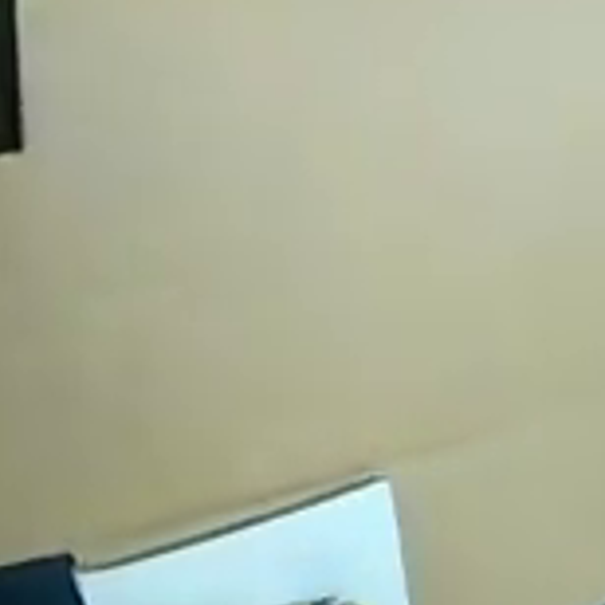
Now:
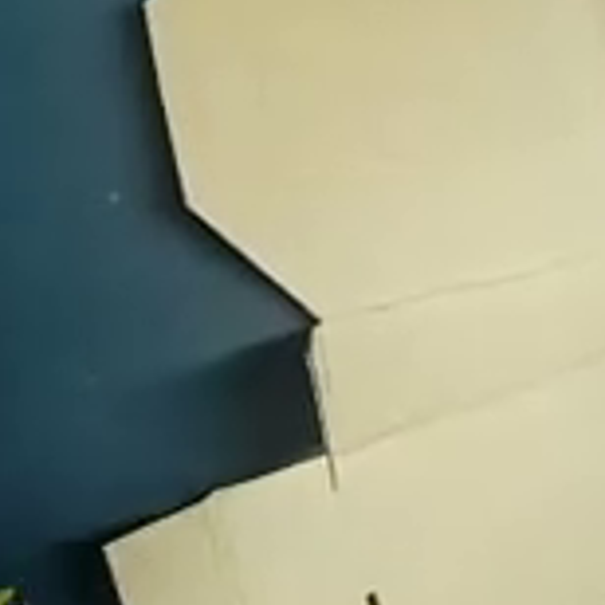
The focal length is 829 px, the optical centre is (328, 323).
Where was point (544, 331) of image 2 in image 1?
out of view
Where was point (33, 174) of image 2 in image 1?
out of view
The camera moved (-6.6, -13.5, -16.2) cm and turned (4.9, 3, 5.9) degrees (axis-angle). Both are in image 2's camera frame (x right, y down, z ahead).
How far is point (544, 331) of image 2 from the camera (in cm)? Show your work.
In image 1: out of view, so can't triangulate
Estimated depth ≈ 30.5 cm
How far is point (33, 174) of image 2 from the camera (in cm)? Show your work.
In image 1: out of view, so can't triangulate
Estimated depth ≈ 21.1 cm
